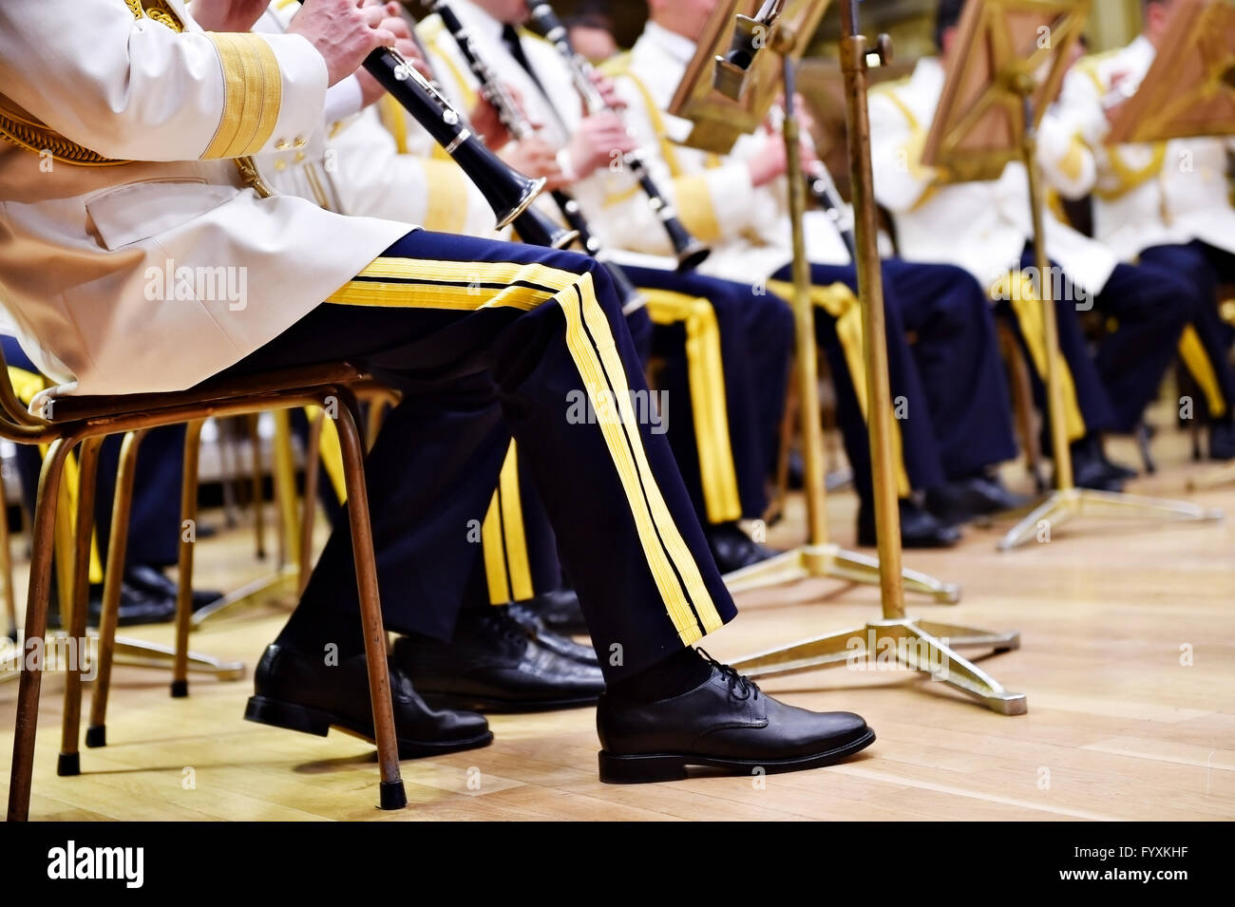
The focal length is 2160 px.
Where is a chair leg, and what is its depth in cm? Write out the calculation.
Location: (369, 607)
Edges: (342, 392), (394, 807)
Apparent size = √((394 - 342)² + (807 - 392)²) = 418 px
Actual size ≈ 41.4 cm
Depth = focal length · actual size / apparent size = 2160 · 41.4 / 418 = 213.9 cm
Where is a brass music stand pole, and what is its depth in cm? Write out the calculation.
Location: (809, 408)
Edges: (774, 33), (834, 576)
Apparent size = √((834 - 774)² + (576 - 33)²) = 546 px
Actual size ≈ 79.8 cm
Depth = focal length · actual size / apparent size = 2160 · 79.8 / 546 = 315.7 cm
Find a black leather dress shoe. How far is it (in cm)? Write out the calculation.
Location: (720, 732)
Edges: (601, 734), (873, 732)
Apparent size = √((873 - 601)² + (734 - 732)²) = 272 px
Actual size ≈ 26.9 cm
Depth = focal length · actual size / apparent size = 2160 · 26.9 / 272 = 213.6 cm
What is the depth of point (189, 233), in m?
2.045
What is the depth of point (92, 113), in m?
1.953
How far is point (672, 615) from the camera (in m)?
2.084
